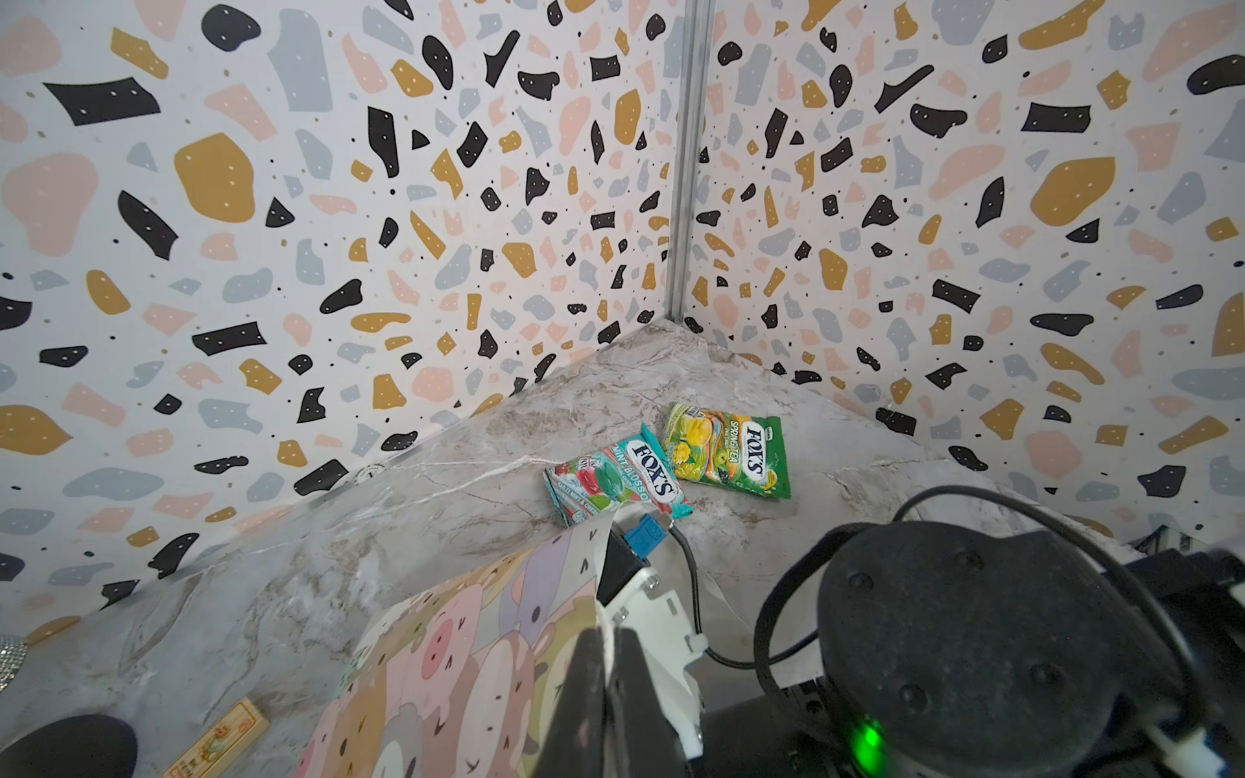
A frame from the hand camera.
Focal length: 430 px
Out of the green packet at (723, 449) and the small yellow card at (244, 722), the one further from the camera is the green packet.
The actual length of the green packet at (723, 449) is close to 162 mm.
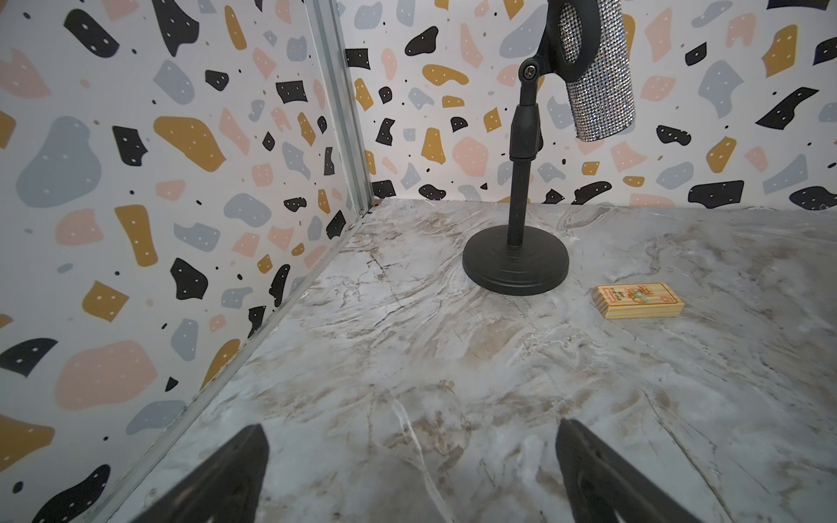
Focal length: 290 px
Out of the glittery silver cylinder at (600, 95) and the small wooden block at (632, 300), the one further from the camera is the small wooden block.
